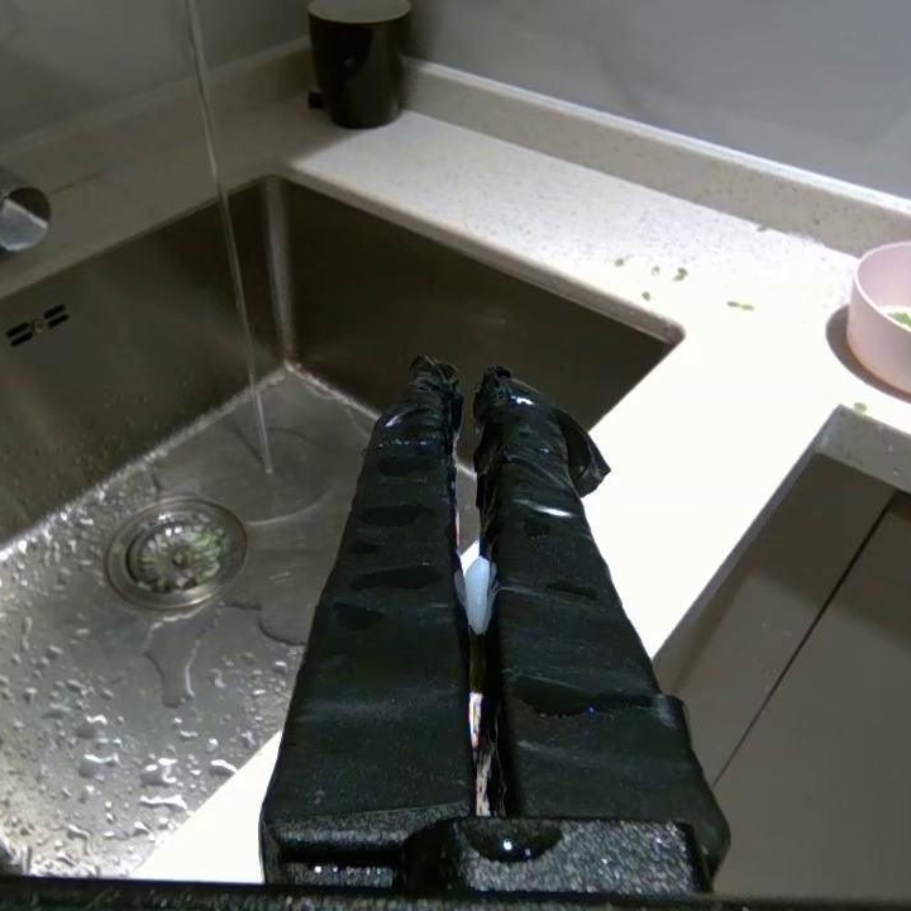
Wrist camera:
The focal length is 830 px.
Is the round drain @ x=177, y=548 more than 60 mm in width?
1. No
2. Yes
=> 2
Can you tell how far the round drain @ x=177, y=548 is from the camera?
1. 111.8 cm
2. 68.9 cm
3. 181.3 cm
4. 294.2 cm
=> 2
